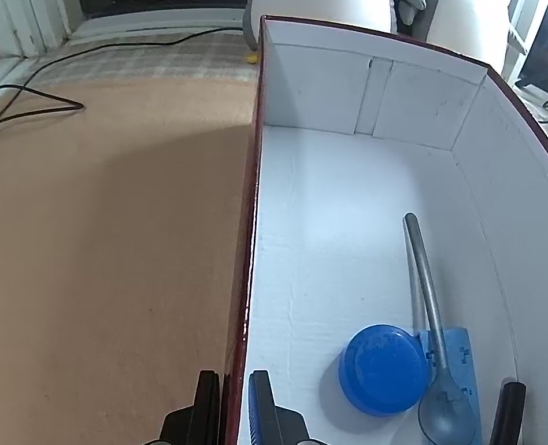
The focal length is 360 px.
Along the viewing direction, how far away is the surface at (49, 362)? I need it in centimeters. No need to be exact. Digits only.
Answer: 16
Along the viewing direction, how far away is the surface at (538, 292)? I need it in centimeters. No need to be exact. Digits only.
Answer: 18
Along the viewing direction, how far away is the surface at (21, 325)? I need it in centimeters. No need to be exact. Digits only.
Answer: 17
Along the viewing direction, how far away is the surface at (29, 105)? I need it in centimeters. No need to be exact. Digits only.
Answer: 33
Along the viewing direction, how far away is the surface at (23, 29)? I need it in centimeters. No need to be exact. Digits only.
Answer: 39
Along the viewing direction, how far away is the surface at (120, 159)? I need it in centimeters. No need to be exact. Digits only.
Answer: 27
